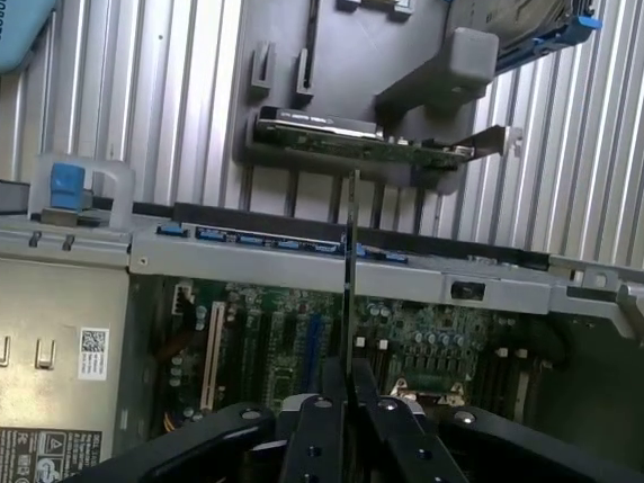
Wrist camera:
depth from camera for pixel [471, 217]
Measure in centimeters. Leave out the unit. 42.8
From the camera, how far is pixel [578, 358] in centimeters? Leave out the unit. 37.0
Can you tell how far pixel [79, 323] is from the camera in centimeters? Leave out the unit. 20.4
How far is pixel [399, 231] located from pixel [270, 304] in centimeters? Leave out the unit. 13.5
Which is at a greater distance from the camera, pixel [575, 193] or pixel [270, 304]? pixel [575, 193]
